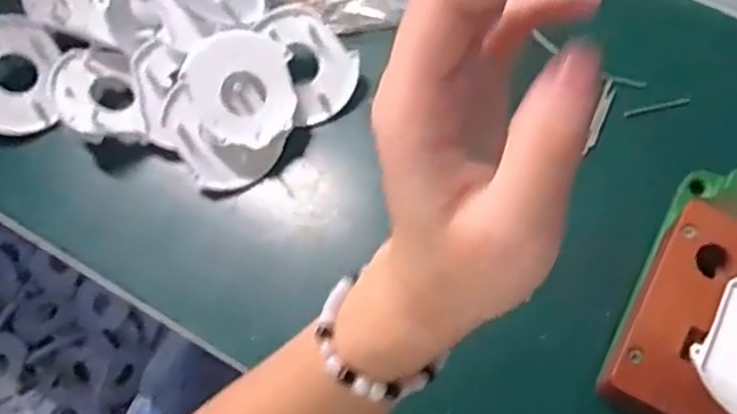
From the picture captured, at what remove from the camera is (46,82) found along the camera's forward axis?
1.541 ft

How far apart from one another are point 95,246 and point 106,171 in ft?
0.15

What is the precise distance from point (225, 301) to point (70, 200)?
119 mm

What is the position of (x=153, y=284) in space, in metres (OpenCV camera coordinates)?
(-0.122, 0.044, 0.433)

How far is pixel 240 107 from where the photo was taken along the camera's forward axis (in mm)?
437

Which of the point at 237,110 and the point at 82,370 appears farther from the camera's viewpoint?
the point at 82,370

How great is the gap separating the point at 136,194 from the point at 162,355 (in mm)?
184

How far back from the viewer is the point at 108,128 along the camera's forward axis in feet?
1.46

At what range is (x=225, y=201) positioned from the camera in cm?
44.6

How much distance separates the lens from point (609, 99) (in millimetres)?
437

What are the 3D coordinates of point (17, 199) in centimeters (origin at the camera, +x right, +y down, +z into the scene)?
(-21.8, -0.6, 47.9)

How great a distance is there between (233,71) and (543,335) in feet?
0.77

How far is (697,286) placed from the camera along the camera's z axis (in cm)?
32.6

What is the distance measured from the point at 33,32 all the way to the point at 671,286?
0.40 meters

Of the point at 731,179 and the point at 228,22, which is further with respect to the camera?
the point at 228,22

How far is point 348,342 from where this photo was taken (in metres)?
0.24

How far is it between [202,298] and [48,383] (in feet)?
1.53

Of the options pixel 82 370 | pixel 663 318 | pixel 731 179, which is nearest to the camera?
pixel 663 318

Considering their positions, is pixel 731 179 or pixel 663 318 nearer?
pixel 663 318

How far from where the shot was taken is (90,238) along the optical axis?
45.0 centimetres

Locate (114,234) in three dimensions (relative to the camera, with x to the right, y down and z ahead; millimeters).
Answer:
(-149, 16, 449)

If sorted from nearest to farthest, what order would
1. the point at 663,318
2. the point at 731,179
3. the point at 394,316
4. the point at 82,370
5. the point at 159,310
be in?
the point at 394,316 < the point at 663,318 < the point at 731,179 < the point at 159,310 < the point at 82,370

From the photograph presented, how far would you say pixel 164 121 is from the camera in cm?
43.5
